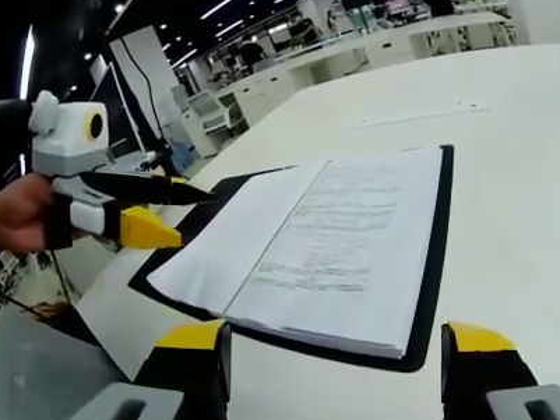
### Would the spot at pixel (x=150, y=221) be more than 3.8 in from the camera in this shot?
yes

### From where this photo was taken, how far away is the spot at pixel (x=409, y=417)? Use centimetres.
14.1 cm

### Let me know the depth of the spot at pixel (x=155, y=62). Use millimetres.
4190 mm

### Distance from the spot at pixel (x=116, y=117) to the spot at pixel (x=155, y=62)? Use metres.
4.501 m

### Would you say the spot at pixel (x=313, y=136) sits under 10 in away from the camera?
no

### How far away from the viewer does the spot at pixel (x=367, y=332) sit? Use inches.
7.8 in

